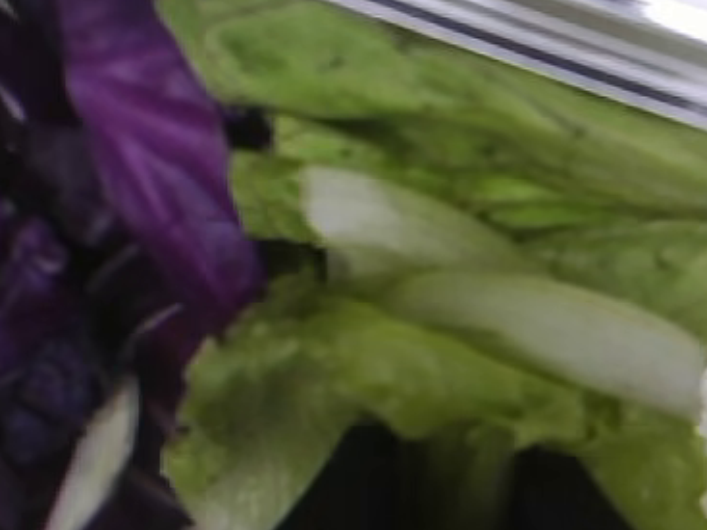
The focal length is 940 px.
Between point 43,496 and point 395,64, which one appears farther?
point 43,496

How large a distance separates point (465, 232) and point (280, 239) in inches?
1.01

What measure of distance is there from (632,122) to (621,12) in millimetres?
13

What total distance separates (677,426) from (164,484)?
7.2cm

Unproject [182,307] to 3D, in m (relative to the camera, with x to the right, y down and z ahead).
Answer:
(-0.022, 0.006, 0.128)

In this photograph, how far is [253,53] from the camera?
108 mm

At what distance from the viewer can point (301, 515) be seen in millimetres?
96

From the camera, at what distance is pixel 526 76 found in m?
0.102

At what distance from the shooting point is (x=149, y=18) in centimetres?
11.6

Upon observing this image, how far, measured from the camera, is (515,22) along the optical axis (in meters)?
0.100

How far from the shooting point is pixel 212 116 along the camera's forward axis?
0.117 m

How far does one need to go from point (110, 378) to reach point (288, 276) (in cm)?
2.8

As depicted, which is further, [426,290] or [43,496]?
[43,496]

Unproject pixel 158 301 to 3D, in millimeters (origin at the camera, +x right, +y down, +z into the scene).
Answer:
(-25, 5, 128)

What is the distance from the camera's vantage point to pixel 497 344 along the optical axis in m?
0.100

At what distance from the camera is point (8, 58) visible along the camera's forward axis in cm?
12.1

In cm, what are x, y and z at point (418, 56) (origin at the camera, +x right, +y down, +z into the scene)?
(0.7, -2.3, 10.4)

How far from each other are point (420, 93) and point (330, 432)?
0.039 m

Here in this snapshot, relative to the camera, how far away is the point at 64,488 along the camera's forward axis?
0.132m

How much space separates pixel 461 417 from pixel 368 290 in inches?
0.72

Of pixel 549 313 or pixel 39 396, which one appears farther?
pixel 39 396
